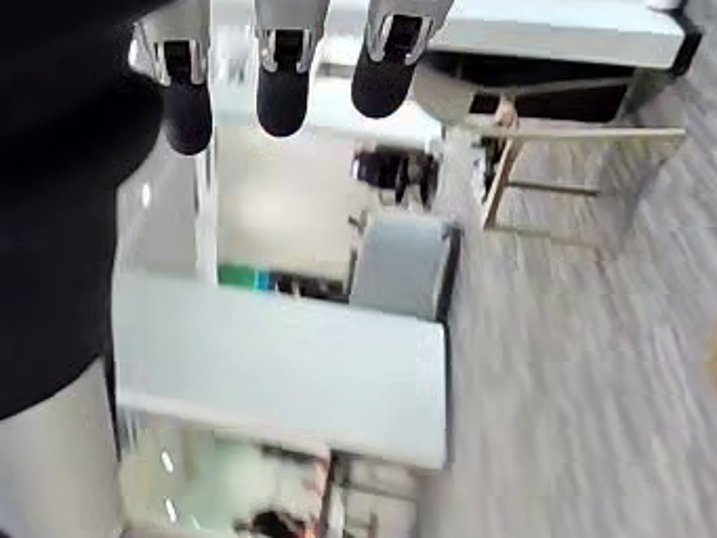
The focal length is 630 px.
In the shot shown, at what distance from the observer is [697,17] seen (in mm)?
2000

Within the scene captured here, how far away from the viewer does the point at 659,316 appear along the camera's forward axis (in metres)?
1.992

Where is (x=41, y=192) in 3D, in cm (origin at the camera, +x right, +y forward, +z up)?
(-2.5, 4.8, 0.6)

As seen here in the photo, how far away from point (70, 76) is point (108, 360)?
38mm

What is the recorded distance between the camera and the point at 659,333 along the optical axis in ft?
6.484

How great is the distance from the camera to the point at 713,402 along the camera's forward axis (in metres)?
1.648

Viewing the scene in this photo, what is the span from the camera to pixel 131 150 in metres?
0.054

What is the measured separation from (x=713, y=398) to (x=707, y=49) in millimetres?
963

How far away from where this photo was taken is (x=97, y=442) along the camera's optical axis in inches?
2.72

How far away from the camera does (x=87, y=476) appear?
0.230ft

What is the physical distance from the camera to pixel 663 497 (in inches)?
71.68

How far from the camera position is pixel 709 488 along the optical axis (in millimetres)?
1609

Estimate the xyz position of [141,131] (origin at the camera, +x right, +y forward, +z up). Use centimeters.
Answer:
(-1.9, 5.4, 1.2)

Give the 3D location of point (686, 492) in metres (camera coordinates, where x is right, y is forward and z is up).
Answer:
(0.760, 1.702, -0.522)
